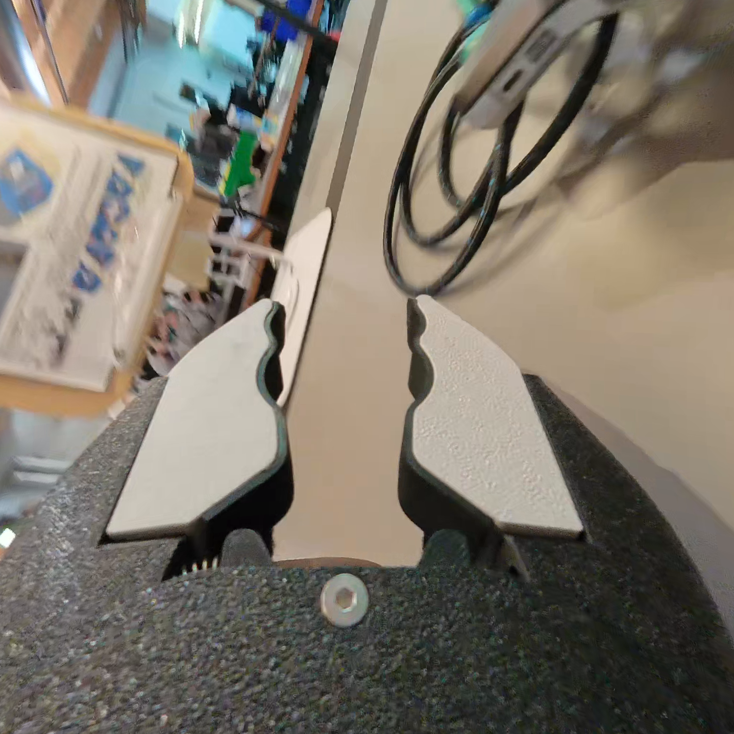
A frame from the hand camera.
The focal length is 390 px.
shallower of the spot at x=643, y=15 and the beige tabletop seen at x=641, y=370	the beige tabletop seen at x=641, y=370
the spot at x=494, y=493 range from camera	7.0 cm
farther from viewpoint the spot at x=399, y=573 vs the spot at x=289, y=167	the spot at x=289, y=167
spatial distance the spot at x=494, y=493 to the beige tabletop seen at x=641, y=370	8.8 cm
